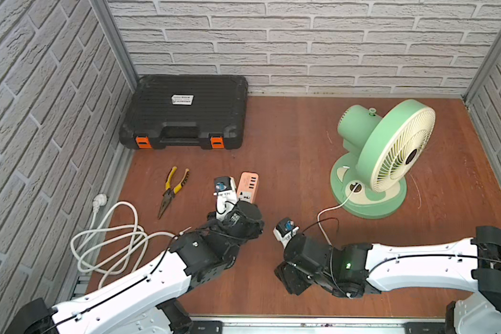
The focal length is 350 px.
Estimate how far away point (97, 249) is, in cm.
88.1
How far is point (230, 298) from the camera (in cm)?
81.5
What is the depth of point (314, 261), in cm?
61.0
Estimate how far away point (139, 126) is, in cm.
104.2
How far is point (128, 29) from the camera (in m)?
1.059
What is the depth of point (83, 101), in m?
0.926
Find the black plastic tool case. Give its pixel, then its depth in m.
(206, 110), 1.103 m
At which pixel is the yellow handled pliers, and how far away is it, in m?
(169, 192), 0.977 m
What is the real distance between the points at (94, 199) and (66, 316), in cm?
61.3
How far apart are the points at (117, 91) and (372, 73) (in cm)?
85.0
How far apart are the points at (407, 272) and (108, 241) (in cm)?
73.0
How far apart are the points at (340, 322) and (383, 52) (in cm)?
79.4
